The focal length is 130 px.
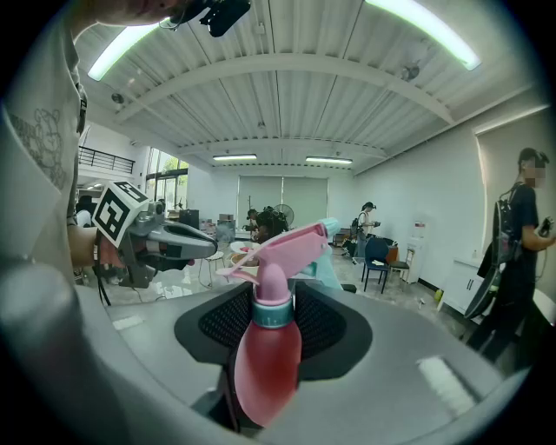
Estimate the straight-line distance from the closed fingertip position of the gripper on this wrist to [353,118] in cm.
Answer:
274.5

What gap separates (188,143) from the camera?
271.9cm

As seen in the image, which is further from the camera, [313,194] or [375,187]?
[313,194]

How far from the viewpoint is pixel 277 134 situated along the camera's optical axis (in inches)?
99.62

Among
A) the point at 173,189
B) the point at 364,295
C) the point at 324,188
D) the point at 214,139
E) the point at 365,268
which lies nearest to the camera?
the point at 364,295

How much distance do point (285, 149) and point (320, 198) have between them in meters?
2.141

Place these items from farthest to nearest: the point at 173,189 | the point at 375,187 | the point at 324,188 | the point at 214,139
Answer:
the point at 173,189, the point at 324,188, the point at 375,187, the point at 214,139

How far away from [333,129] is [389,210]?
7.735 ft

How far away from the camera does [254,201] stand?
4.826 meters

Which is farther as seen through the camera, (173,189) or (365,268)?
(173,189)

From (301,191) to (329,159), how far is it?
1.826 metres

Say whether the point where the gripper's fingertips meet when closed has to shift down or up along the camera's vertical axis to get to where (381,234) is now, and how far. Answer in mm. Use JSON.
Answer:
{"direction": "down", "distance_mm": 343}

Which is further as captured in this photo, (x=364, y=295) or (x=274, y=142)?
(x=274, y=142)

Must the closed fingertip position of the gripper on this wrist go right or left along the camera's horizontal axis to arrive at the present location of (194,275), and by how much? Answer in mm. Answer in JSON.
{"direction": "left", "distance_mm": 1483}

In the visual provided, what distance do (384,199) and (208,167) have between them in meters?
5.849

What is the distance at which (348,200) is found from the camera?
4438mm

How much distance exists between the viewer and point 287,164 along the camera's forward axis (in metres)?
4.498

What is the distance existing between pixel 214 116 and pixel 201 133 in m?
0.732

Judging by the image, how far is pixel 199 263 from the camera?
2.544 metres

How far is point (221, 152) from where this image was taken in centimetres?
341.9

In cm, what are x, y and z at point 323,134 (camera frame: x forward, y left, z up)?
(238.4, -99.5, 178.5)

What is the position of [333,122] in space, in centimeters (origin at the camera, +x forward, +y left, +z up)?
(195.3, -103.1, 174.6)

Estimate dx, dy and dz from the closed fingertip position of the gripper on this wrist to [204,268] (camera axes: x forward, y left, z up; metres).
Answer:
(2.285, 1.447, -0.938)

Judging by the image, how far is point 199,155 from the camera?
3.535m

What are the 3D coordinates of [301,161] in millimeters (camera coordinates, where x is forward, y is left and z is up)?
(4082, -820, 1921)

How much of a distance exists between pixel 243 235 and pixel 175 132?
3866 millimetres

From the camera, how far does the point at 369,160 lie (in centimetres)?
320.8
